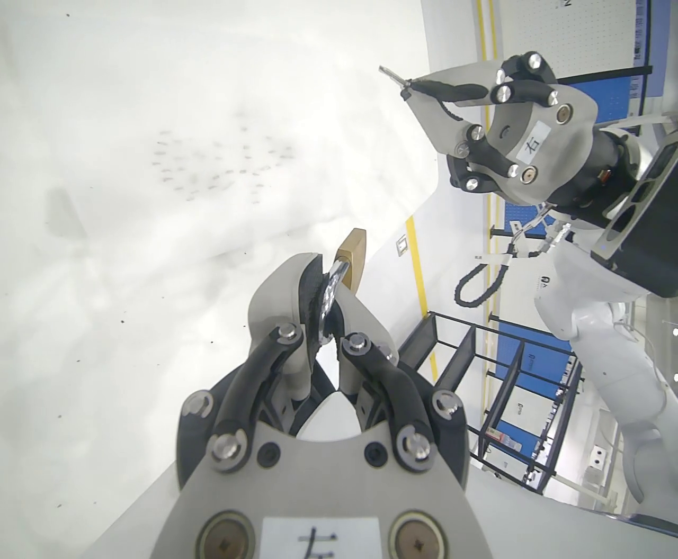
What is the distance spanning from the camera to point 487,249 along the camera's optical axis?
3.132m

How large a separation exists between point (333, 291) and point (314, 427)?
0.475 m

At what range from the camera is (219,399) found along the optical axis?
0.073 m

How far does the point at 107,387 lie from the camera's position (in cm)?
22.4

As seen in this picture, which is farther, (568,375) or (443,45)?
(568,375)

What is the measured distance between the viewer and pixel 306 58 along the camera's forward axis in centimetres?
28.1

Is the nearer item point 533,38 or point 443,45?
point 443,45

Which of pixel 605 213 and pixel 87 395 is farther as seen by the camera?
pixel 87 395

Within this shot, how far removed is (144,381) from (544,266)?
376.0cm

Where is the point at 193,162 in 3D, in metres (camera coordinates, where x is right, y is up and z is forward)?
(-0.126, 0.108, 0.229)

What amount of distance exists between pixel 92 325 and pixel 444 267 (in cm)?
252.0

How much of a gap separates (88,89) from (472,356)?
99.24 inches

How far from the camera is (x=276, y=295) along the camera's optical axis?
0.092 meters

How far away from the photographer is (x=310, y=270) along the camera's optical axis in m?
0.102

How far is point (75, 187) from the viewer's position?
17.8 centimetres

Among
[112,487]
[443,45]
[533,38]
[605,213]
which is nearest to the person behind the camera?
[605,213]

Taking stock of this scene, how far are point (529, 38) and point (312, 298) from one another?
3.087 m

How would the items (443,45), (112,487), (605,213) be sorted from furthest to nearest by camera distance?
(443,45) > (112,487) > (605,213)

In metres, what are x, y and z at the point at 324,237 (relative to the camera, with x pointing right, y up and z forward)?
(-0.008, 0.063, 0.377)

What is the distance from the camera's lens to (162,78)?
0.197 meters

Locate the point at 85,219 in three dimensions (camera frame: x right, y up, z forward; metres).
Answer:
(-0.191, 0.047, 0.187)

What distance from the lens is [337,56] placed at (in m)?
0.310

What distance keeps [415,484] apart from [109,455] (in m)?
0.328
